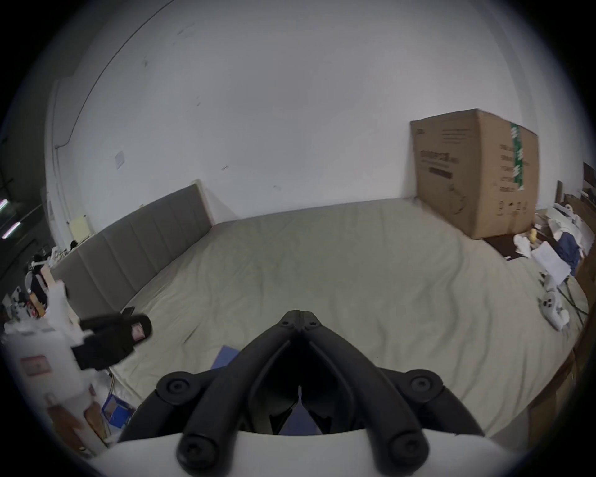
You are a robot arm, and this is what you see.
Report the depth value at the surface at (174, 264). (Unit: mm) Roughly is fine. Tell me briefly.
Answer:
Maybe 789 millimeters.
Say the depth of the shirt located at (225, 357). (Unit: mm) Roughly is fine. Tell me briefly.
Answer:
Around 309 millimeters.
Report the depth value at the surface at (424, 195). (Unit: mm) Roughly is fine. Tell me briefly.
Answer:
Approximately 872 millimeters.
